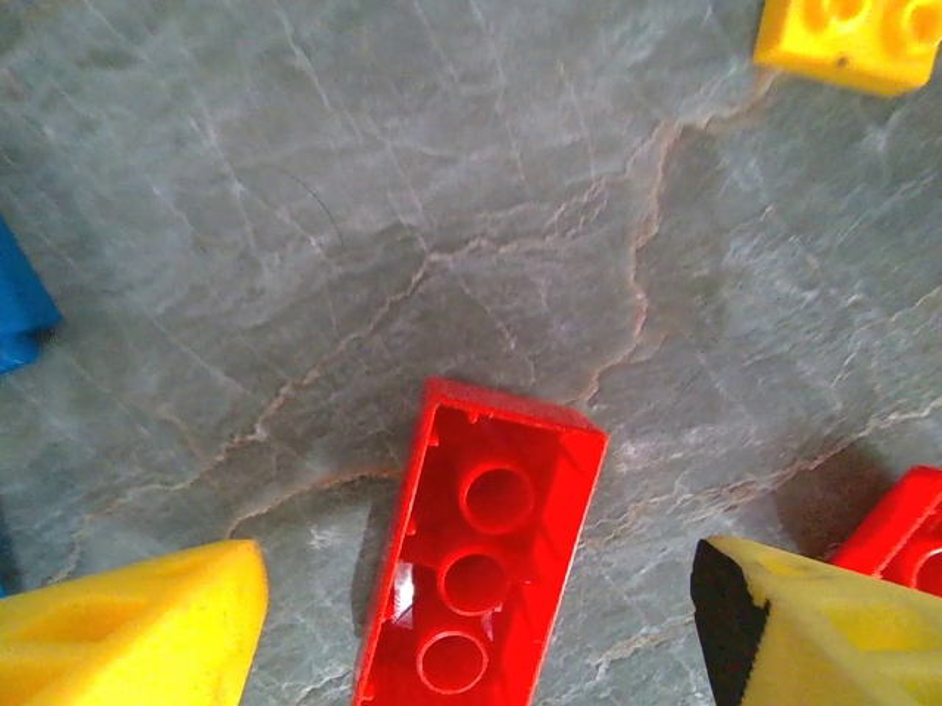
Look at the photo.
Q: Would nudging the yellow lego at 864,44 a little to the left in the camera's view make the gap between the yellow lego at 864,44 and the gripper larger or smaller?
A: smaller
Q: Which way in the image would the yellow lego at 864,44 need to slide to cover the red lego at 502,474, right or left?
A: left
